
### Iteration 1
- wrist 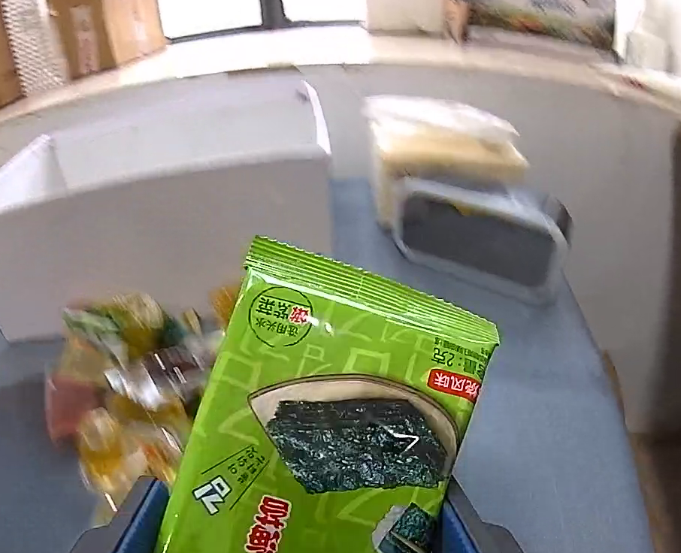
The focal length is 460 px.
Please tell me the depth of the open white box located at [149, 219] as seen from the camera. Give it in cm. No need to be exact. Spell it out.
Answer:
twenty-eight centimetres
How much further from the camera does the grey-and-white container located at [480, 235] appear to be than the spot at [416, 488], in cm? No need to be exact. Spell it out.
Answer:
twenty-four centimetres
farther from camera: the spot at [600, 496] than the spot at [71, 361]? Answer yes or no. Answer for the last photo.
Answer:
no
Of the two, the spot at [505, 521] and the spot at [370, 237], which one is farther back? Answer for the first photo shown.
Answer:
the spot at [370, 237]

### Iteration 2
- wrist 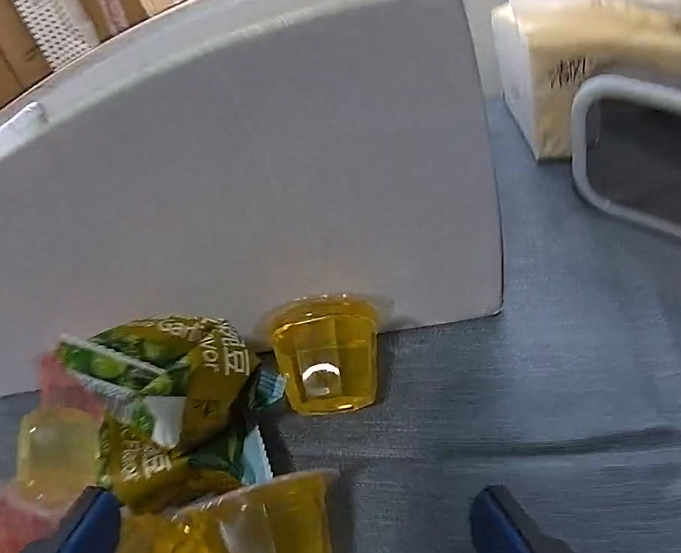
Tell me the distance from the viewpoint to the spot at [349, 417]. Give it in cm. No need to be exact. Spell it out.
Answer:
fifteen centimetres

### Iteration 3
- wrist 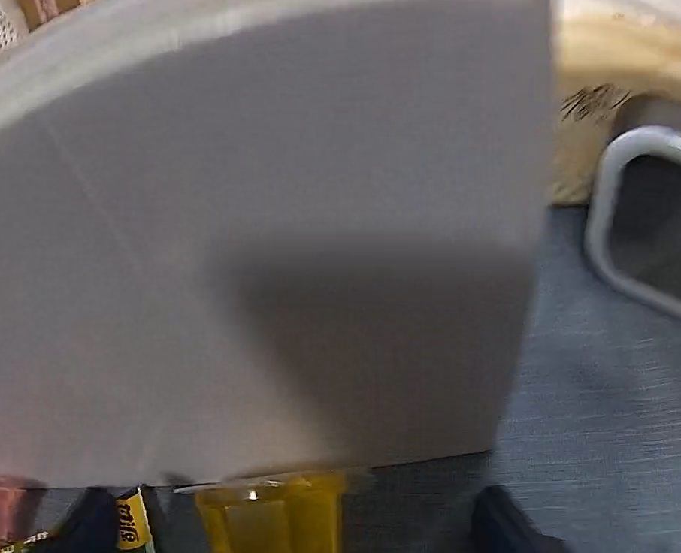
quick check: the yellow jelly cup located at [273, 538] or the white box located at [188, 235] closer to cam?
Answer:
the white box
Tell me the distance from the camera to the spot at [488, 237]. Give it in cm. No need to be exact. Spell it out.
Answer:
seven centimetres
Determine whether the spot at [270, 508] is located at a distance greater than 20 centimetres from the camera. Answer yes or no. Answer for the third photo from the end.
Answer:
no

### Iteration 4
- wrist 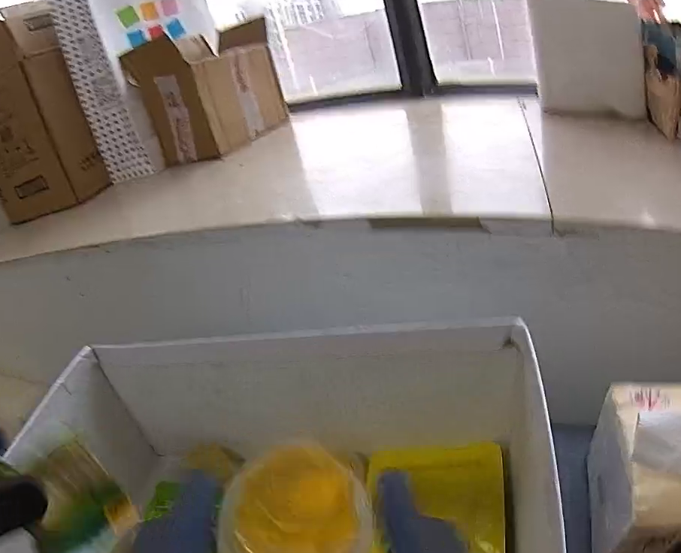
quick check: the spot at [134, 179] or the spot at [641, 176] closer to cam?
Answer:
the spot at [641, 176]
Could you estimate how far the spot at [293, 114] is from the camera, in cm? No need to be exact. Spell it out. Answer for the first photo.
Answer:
forty-four centimetres
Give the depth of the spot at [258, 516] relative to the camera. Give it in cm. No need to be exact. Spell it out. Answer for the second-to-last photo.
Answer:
nine centimetres
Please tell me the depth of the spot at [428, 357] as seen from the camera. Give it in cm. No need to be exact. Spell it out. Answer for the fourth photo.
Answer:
twenty-five centimetres
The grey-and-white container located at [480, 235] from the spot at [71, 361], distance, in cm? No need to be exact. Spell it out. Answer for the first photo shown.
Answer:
thirty centimetres
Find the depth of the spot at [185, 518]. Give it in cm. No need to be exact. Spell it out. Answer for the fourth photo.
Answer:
eight centimetres
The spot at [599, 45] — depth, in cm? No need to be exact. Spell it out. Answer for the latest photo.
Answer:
fifty-one centimetres
